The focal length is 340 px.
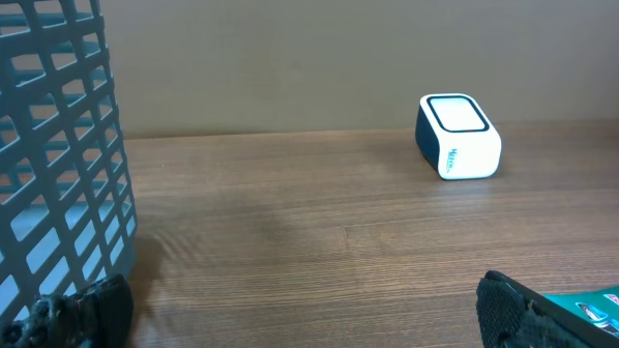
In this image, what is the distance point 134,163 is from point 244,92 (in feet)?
0.71

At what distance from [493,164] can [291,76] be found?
34.5 centimetres

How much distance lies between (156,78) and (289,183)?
0.31 m

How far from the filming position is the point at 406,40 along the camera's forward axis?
56.4cm

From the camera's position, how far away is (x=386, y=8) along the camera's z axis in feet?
1.76

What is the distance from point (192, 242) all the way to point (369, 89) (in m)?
0.40

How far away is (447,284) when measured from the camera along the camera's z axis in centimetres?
31.2

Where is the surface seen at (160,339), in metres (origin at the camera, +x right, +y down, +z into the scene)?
(-0.119, 0.132, 0.266)

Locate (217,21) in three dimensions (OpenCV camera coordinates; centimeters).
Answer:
(-14.5, -24.2, 52.9)

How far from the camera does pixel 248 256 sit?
34.6 cm

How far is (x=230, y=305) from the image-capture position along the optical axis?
29.4cm

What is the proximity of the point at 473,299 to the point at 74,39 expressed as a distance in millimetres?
370

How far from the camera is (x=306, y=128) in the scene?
0.63 metres

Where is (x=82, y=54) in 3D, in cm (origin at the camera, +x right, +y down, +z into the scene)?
(-15.8, -8.3, 22.9)

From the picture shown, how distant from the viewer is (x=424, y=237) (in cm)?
36.8

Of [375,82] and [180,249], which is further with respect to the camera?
[375,82]

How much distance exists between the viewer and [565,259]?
33.8 centimetres

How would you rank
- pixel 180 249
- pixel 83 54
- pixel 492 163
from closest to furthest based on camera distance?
pixel 83 54
pixel 180 249
pixel 492 163

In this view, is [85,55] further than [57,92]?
Yes

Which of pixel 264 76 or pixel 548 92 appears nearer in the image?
pixel 264 76

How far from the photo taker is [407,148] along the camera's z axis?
0.56 metres

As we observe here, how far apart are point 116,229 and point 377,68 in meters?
0.47

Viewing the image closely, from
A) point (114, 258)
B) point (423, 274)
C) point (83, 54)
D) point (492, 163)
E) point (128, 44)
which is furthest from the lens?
point (128, 44)
